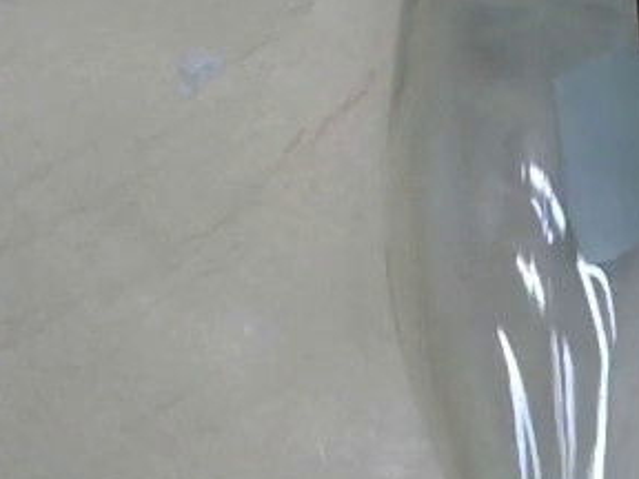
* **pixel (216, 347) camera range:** 31.0 centimetres.
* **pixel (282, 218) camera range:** 32.4 centimetres.
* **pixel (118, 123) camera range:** 35.5 centimetres.
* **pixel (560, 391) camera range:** 21.7 centimetres.
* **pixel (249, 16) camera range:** 36.2 centimetres.
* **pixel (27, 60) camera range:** 37.6 centimetres.
